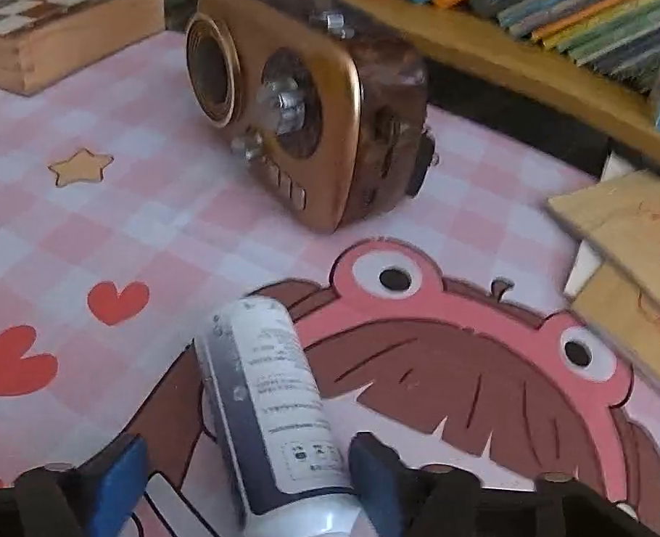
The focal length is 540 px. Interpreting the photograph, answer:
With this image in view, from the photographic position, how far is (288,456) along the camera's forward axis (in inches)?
4.79

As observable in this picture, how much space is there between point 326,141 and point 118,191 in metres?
0.111

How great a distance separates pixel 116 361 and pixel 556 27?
374 mm

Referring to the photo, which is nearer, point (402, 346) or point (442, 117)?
point (402, 346)

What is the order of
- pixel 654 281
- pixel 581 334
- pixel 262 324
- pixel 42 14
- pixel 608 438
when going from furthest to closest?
pixel 42 14 > pixel 654 281 > pixel 581 334 > pixel 608 438 > pixel 262 324

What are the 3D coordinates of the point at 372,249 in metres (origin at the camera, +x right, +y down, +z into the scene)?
(0.019, -0.009, 0.240)

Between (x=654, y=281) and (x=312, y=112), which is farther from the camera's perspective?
(x=654, y=281)

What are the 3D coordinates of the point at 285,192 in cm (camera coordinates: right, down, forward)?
(-1.9, -3.4, 23.8)

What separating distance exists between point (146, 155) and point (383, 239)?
0.432 ft

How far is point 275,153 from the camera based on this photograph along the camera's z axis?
23.5cm

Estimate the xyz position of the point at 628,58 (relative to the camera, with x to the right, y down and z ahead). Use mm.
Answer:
(227, -158, 338)

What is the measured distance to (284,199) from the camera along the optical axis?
243 millimetres

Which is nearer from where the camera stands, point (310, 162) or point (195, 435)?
point (195, 435)

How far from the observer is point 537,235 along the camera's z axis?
0.265 metres

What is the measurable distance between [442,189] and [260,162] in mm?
98

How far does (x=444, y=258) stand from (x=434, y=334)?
4.6 centimetres

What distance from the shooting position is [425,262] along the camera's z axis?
239 millimetres

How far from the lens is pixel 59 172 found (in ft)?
0.840

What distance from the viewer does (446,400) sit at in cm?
18.9

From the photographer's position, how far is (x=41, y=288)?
20.0 cm

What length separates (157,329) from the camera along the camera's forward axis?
0.194 metres

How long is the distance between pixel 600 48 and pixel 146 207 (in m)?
0.338

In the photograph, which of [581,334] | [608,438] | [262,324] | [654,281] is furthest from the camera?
[654,281]
